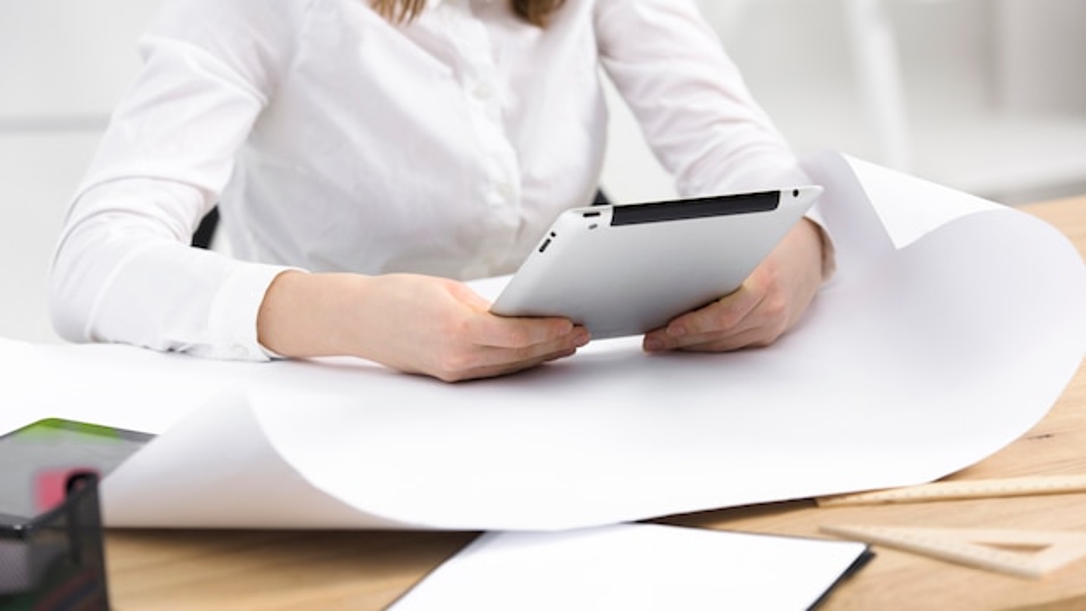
**Question:** Estimate the distance from the camera to the digital tablet @ (647, 259). A rough figure will do.
**Answer:** That's 1.6 m.

